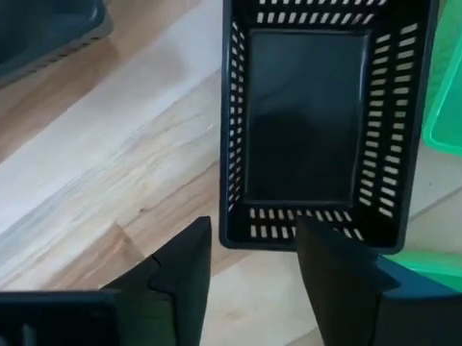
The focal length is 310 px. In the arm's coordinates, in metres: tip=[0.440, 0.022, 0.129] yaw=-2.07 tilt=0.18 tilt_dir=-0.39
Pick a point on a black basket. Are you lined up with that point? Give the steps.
Black basket: pixel (313, 126)
Going straight down, the gripper lands at: (242, 175)
Offset right in the picture: about 0.052 m
Offset up in the picture: about 0.035 m
Picture right, in the arm's axes = (cos(yaw), sin(yaw)) = (cos(-2.07), sin(-2.07)) = (-0.479, -0.878)
Picture up, in the arm's axes = (-sin(yaw), cos(yaw)) = (0.878, -0.479)
Move = offset right * picture right + offset up * picture up = 0.052 * (-0.479, -0.878) + 0.035 * (0.878, -0.479) = (0.006, -0.062) m
Goal = tip + move = (0.440, 0.022) + (0.006, -0.062) = (0.446, -0.040) m
Distance to move = sqrt(0.006^2 + (-0.062)^2) = 0.062 m
Lined up (within 0.02 m)? 0.062 >= 0.02, so no
